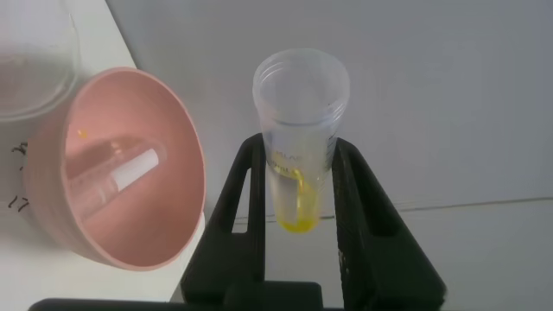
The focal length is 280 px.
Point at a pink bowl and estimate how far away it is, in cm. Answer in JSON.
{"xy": [135, 236], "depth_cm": 22.4}
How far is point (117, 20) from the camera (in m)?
0.290
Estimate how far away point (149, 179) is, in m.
0.265
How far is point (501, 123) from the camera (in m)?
0.286
